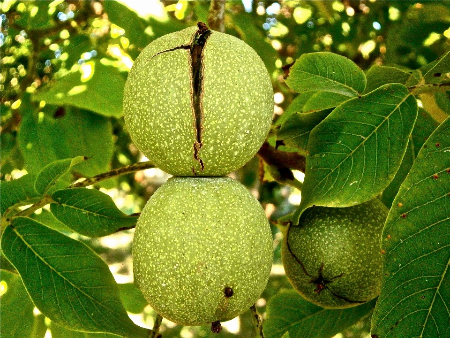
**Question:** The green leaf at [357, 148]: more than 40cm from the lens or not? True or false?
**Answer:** False

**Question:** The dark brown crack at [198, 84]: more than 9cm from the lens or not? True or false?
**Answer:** True

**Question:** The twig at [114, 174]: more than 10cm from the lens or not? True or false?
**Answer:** True

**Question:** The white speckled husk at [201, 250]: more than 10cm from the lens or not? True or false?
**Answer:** True

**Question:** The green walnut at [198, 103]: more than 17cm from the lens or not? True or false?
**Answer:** True

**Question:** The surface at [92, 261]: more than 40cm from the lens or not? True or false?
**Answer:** False

